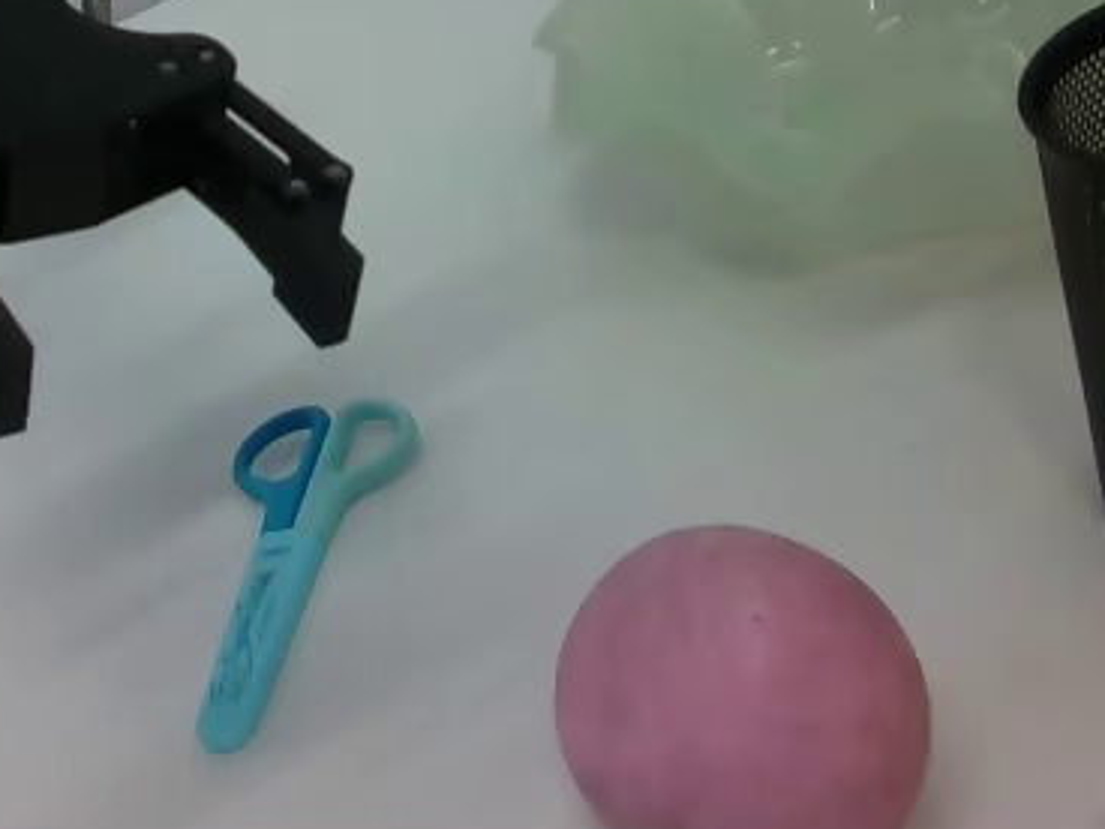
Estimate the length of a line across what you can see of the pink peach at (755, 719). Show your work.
Actual size: about 6.7 cm
Opposite edges: (572, 628), (916, 800)
Size in pixels = sqrt((916 - 572)^2 + (800 - 628)^2) = 385 px
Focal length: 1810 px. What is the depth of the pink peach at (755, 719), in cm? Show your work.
Depth = focal length * actual size / size in pixels = 1810 * 6.7 / 385 = 31.5 cm
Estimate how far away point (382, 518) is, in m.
0.474
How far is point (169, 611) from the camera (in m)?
0.468
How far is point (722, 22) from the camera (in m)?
0.621
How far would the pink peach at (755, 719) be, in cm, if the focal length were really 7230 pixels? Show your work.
Depth = focal length * actual size / size in pixels = 7230 * 6.7 / 385 = 125.8 cm
